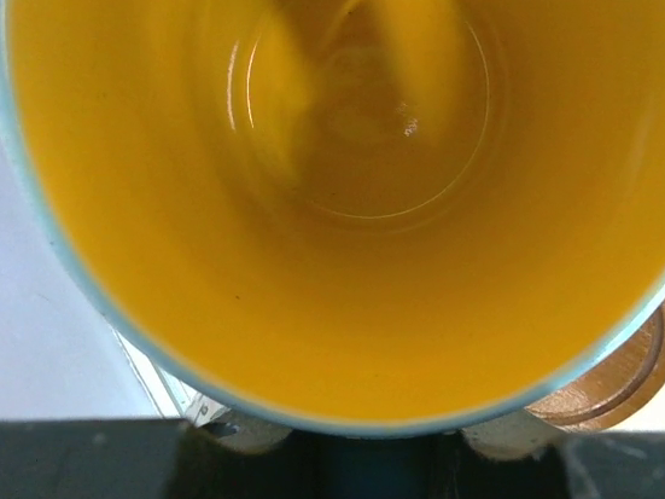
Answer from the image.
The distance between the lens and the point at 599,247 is 7.6 centimeters.
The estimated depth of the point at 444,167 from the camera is 16.0 centimeters.
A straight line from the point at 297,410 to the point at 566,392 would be 22.1 centimeters long.
